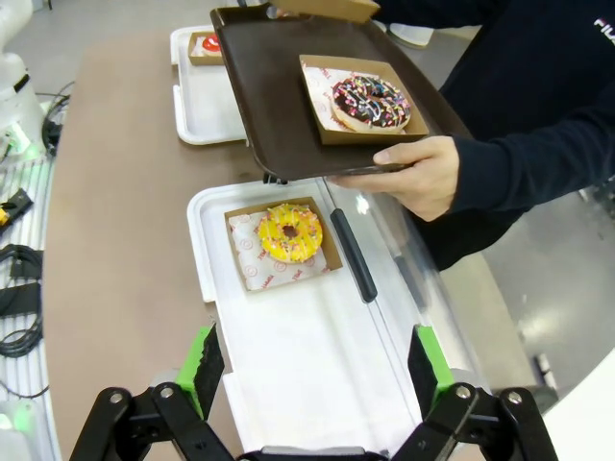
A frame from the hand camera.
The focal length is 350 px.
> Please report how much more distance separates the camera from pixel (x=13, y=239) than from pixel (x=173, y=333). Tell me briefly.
From the viewpoint, pixel (x=13, y=239) is farther than pixel (x=173, y=333) by approximately 143mm.
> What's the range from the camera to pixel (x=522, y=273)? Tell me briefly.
In camera coordinates, pixel (x=522, y=273) has a depth of 1776mm.
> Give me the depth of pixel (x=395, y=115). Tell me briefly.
The depth of pixel (x=395, y=115) is 379mm.
